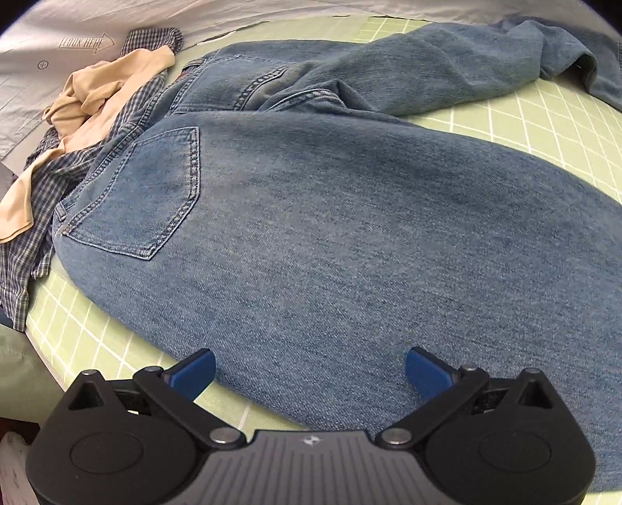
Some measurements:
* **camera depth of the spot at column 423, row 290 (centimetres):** 15.0
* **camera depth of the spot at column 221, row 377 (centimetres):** 15.7
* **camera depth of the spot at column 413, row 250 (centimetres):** 15.9
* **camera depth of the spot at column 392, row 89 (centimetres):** 19.4
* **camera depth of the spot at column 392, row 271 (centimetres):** 15.8
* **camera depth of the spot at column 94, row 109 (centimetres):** 33.1
